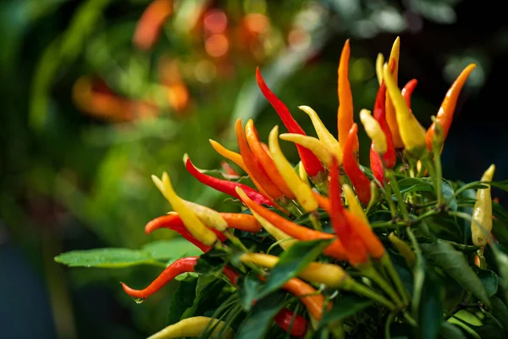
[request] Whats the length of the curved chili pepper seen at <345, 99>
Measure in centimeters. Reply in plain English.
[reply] Somewhere around 5.2 centimeters.
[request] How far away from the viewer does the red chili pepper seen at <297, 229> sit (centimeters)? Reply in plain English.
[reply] Looks like 36.5 centimeters.
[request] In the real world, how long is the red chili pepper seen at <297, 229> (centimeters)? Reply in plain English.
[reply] It's 4.9 centimeters long.
